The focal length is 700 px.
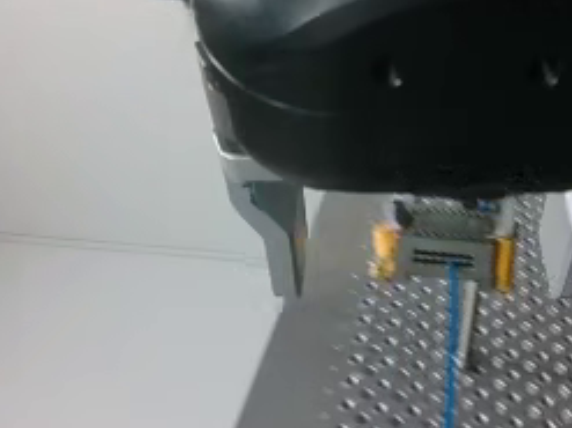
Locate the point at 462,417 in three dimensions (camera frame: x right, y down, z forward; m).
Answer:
(0.104, 0.122, 0.408)

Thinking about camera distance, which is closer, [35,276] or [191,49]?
[191,49]

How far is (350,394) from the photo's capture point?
1.413 feet

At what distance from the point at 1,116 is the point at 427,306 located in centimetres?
141.3

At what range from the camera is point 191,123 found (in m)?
1.57

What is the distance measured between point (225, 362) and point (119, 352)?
22.5cm

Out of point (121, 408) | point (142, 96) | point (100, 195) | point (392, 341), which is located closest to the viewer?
point (392, 341)

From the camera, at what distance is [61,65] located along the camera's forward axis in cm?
157.0

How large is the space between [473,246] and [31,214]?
1.66 metres

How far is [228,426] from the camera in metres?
1.35

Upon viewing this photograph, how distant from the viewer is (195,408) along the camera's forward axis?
54.64 inches

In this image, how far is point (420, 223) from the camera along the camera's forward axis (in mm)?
320

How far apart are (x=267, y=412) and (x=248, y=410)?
1.1cm

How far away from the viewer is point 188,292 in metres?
1.68

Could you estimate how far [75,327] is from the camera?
5.241ft

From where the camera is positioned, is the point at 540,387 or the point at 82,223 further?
the point at 82,223

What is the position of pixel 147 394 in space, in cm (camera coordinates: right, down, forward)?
(-27.1, 35.6, 142.2)

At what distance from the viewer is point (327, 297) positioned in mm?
515

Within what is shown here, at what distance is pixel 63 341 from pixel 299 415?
49.30 inches

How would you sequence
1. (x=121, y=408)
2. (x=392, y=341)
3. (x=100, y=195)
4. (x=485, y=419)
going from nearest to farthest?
(x=485, y=419), (x=392, y=341), (x=121, y=408), (x=100, y=195)

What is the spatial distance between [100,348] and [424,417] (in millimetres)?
1236

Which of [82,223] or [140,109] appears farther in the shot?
[82,223]

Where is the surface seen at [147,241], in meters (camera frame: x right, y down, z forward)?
(-0.338, 0.069, 1.786)
